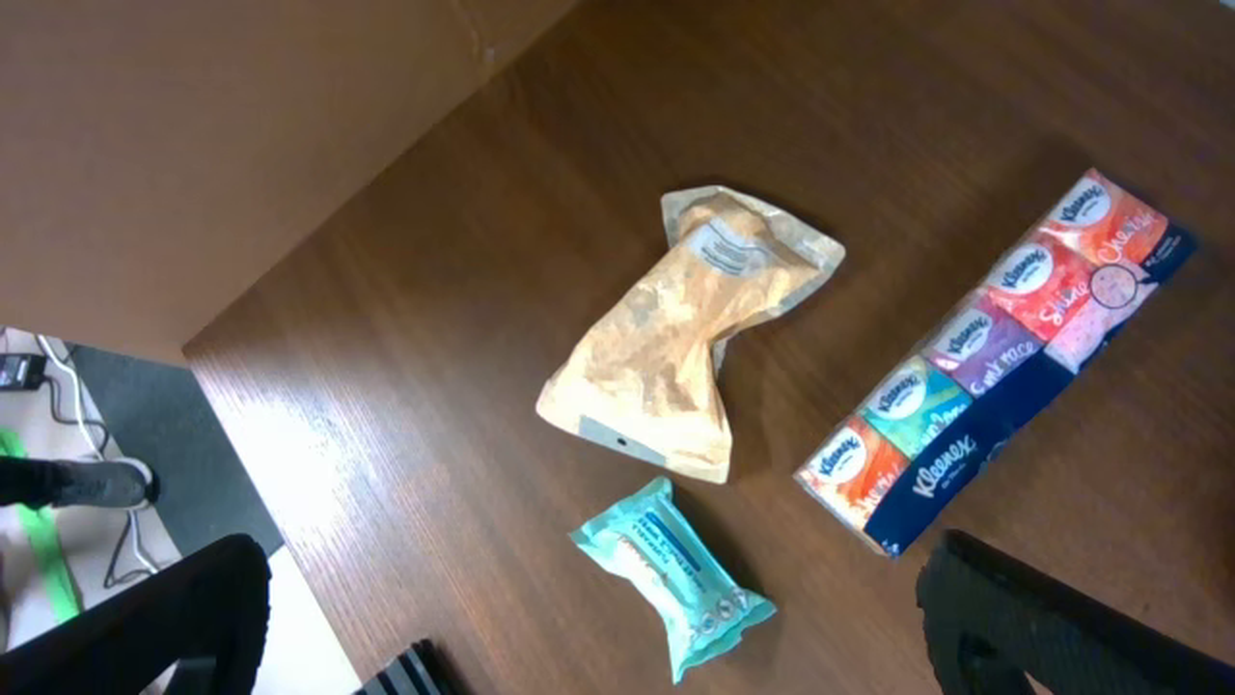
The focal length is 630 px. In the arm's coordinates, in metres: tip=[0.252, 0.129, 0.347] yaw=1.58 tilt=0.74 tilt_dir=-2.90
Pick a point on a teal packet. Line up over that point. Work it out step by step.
Teal packet: at (641, 541)
Spot straight below the gripper: (721, 529)
Error right in the picture: about -0.050 m
Error up in the picture: about -0.007 m
Picture right, in the arm's axes = (cos(yaw), sin(yaw)) = (cos(1.58), sin(1.58)) = (-0.009, 1.000)
Picture up, in the arm's axes = (-sin(yaw), cos(yaw)) = (-1.000, -0.009)
Move = error right * picture right + error up * picture up = -0.050 * (-0.009, 1.000) + (-0.007) * (-1.000, -0.009) = (0.007, -0.050) m
Target = tip + move = (0.252, 0.129) + (0.007, -0.050) = (0.259, 0.079) m
Length of the move = sqrt(0.007^2 + (-0.050)^2) = 0.050 m
Lined up to begin with (within 0.02 m)? 0.050 >= 0.02, so no
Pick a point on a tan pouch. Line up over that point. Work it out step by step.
Tan pouch: at (628, 396)
Spot straight below the gripper: (721, 529)
Error right in the picture: about -0.062 m
Error up in the picture: about 0.092 m
Picture right, in the arm's axes = (cos(yaw), sin(yaw)) = (cos(1.58), sin(1.58)) = (-0.009, 1.000)
Picture up, in the arm's axes = (-sin(yaw), cos(yaw)) = (-1.000, -0.009)
Move = error right * picture right + error up * picture up = -0.062 * (-0.009, 1.000) + 0.092 * (-1.000, -0.009) = (-0.091, -0.063) m
Target = tip + move = (0.252, 0.129) + (-0.091, -0.063) = (0.161, 0.066) m
Length of the move = sqrt((-0.091)^2 + (-0.063)^2) = 0.111 m
Lined up to begin with (within 0.02 m)? 0.111 >= 0.02, so no
